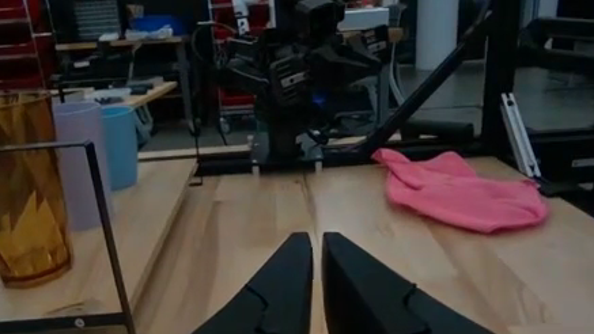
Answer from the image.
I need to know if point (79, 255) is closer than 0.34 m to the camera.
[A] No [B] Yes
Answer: [A]
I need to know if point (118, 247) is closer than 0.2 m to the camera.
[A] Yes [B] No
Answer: [B]
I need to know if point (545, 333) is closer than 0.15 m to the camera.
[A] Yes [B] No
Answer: [B]
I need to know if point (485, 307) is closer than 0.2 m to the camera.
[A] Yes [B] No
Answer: [B]
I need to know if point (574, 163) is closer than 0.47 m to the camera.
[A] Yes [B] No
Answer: [B]
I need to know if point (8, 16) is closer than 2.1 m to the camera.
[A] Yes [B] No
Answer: [B]
